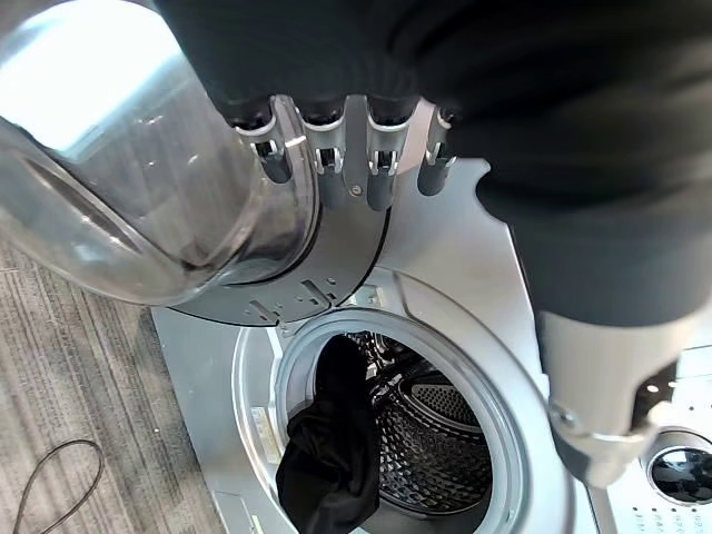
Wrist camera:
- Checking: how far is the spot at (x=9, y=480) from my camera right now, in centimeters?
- 45.7 cm, roughly.
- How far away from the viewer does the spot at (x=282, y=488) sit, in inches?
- I'd estimate 18.5 in.
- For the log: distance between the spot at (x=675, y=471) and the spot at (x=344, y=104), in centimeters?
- They're about 35.3 cm apart.
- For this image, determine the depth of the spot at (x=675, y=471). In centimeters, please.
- It's about 26.6 cm away.
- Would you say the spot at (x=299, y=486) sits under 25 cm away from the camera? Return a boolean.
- false
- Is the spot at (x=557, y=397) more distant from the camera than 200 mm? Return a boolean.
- false
